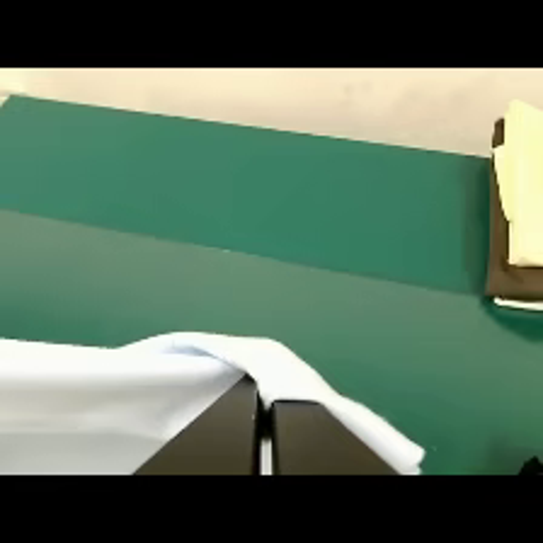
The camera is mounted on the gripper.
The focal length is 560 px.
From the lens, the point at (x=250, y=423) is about one hundred twenty-nine millimetres away.
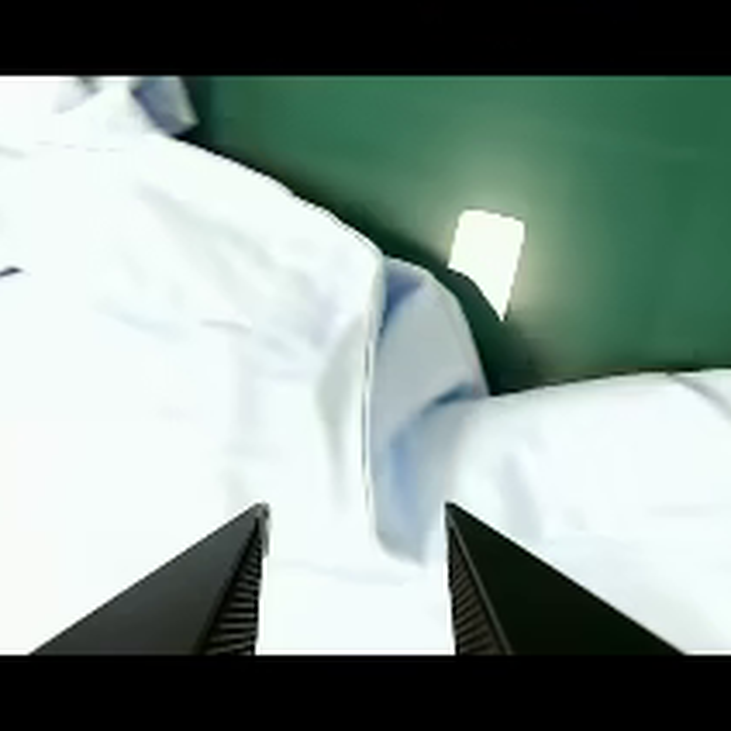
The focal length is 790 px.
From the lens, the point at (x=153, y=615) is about one hundred eleven millimetres away.
